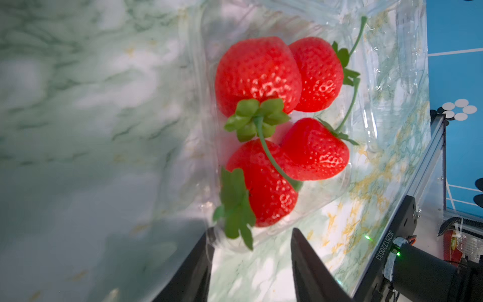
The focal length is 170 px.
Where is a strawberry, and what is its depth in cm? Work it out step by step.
Location: (257, 71)
Endpoints: (215, 78), (299, 74)
Apparent size = √((299 − 215)² + (78 − 74)²) = 84 px
Real size ≈ 3.9 cm
Depth = focal length × real size / apparent size = 170 × 3.9 / 84 = 7.9 cm
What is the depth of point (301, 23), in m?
0.121
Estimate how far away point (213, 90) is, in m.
0.091
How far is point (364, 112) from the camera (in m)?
0.182
